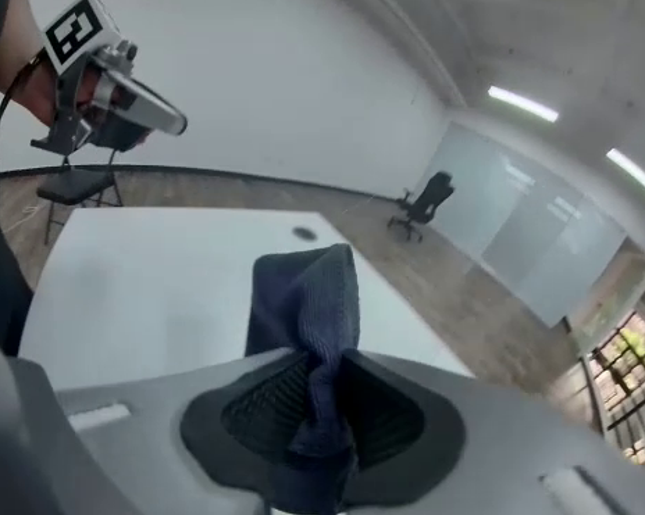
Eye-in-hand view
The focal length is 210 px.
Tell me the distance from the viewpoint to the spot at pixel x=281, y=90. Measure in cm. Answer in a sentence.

From where the picture was taken, the spot at pixel x=281, y=90 is about 201.1 cm away.

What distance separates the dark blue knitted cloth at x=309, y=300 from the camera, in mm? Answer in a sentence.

In camera coordinates, the dark blue knitted cloth at x=309, y=300 has a depth of 98 mm.

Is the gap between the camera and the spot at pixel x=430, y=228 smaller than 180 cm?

nope

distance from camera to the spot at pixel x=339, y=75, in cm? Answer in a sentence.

From where the picture was taken, the spot at pixel x=339, y=75 is about 215.8 cm away.

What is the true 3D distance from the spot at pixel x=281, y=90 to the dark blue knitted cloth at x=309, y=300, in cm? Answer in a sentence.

Measured in 3D, the distance from the spot at pixel x=281, y=90 to the dark blue knitted cloth at x=309, y=300 is 277.9 cm.

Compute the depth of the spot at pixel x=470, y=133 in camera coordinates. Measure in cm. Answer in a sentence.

The spot at pixel x=470, y=133 lies at roughly 324.2 cm from the camera.

